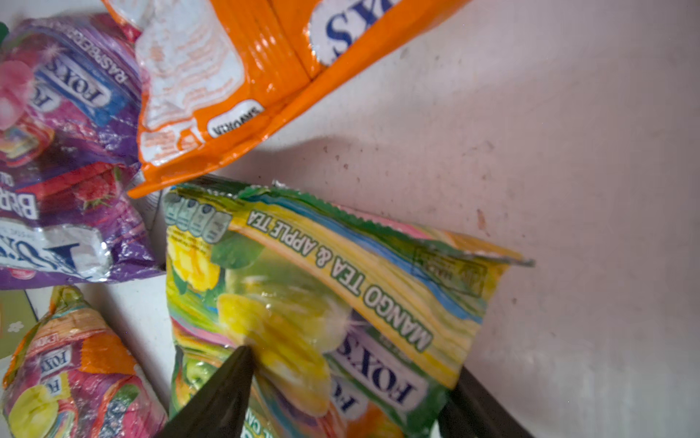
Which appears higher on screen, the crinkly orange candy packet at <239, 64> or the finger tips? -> The crinkly orange candy packet at <239, 64>
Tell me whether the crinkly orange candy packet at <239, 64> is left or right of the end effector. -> Left
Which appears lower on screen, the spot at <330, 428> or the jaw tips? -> The spot at <330, 428>
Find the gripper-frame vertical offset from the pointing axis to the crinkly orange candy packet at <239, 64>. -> Up 9.3 centimetres
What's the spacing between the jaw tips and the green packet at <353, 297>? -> 3.7 centimetres
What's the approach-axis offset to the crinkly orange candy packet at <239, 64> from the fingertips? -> 2.1 centimetres
